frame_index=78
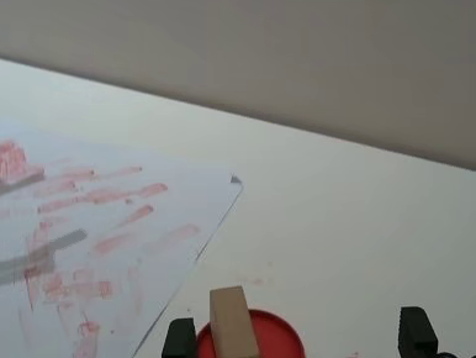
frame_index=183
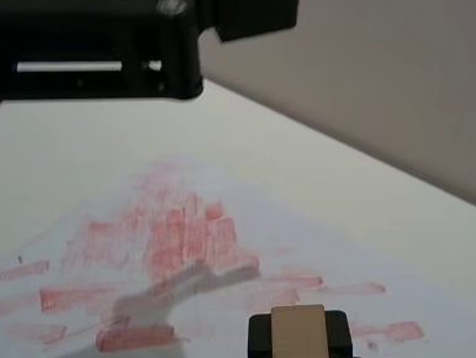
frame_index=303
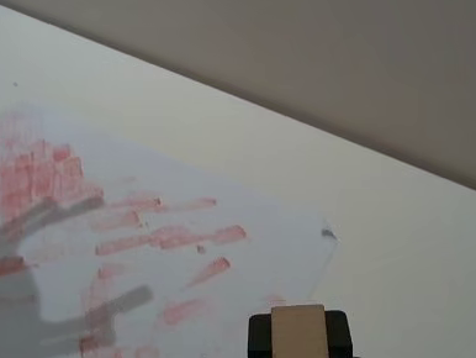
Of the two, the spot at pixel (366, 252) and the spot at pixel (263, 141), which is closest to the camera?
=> The spot at pixel (366, 252)
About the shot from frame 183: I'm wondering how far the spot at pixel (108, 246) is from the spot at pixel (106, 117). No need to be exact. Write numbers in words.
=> Sixteen centimetres
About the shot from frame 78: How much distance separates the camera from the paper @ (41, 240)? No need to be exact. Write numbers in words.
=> Thirty-six centimetres
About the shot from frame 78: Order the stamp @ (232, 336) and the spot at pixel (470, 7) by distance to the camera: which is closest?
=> The stamp @ (232, 336)
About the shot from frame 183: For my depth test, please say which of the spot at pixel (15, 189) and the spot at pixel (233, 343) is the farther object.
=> The spot at pixel (15, 189)
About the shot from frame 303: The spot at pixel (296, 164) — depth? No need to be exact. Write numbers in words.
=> Thirty-seven centimetres
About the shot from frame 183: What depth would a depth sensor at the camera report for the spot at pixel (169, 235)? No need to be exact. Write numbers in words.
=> Thirty-three centimetres
